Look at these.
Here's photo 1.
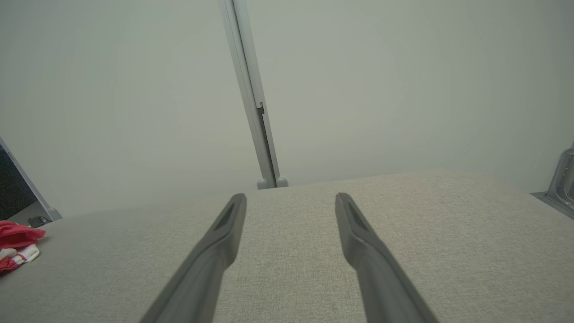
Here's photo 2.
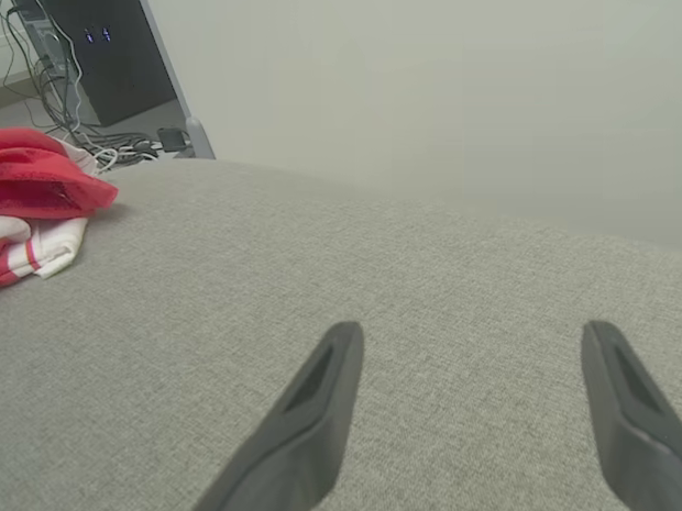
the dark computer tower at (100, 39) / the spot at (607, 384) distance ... 232.5 cm
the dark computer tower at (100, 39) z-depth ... 210.7 cm
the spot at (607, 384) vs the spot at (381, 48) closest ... The spot at (607, 384)
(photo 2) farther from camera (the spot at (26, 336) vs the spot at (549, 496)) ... The spot at (26, 336)
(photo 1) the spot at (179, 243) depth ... 33.6 cm
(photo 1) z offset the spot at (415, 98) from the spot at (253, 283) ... 38.8 cm
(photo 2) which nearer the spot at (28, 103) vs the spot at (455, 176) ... The spot at (455, 176)
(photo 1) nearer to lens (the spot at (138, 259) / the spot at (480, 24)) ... The spot at (138, 259)
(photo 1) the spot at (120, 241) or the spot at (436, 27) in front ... The spot at (120, 241)
